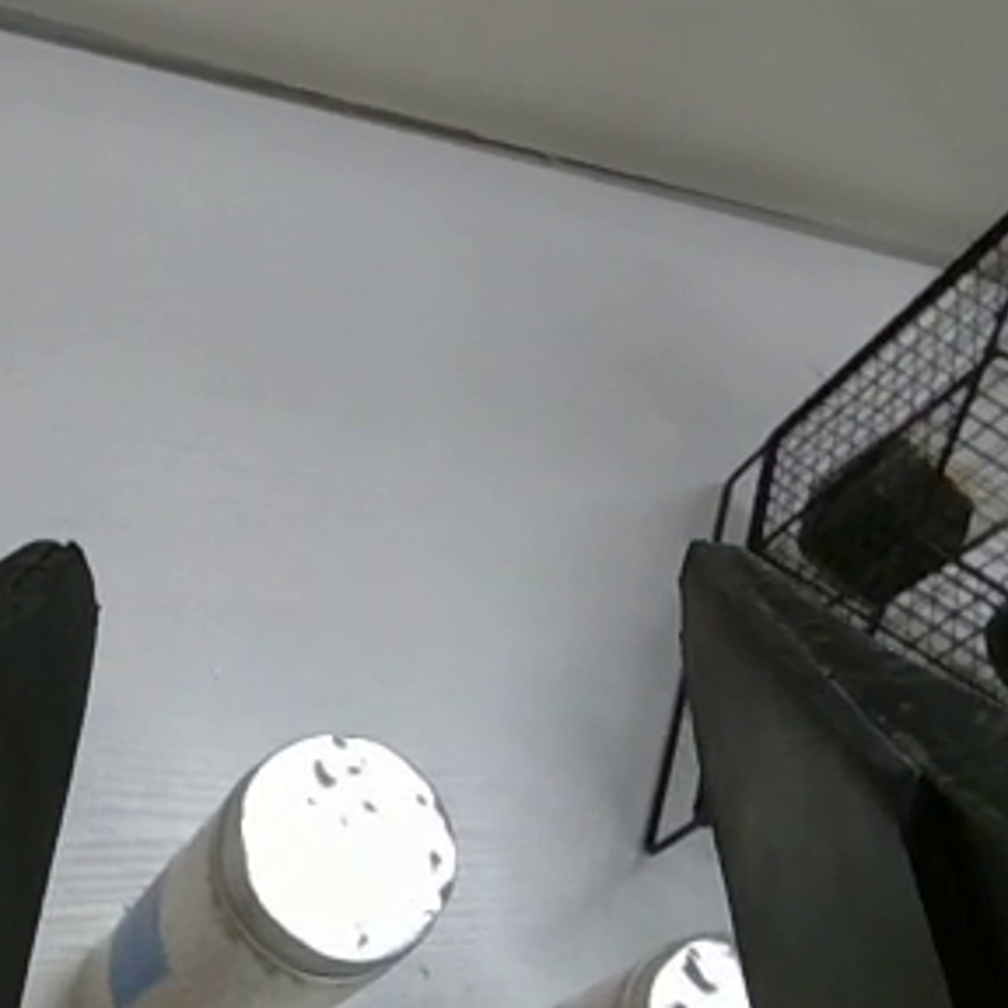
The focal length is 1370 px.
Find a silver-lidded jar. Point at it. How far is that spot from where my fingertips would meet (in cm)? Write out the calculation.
Where the fingertips would meet: at (382, 568), depth: about 14.9 cm
Silver-lidded jar: at (313, 880), depth: about 31.9 cm
Forward = object depth - fingertip depth = 31.9 - 14.9 = 17.0 cm
Right of the fingertips: about -2.3 cm
Down from the fingertips: about 9.1 cm
Total distance = sqrt(forward^2 + right^2 + down^2) = sqrt(17.0^2 + (-2.3)^2 + 9.1^2) = 19.4 cm
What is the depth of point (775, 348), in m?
0.792
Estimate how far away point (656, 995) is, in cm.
34.6
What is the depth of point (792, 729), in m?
0.102
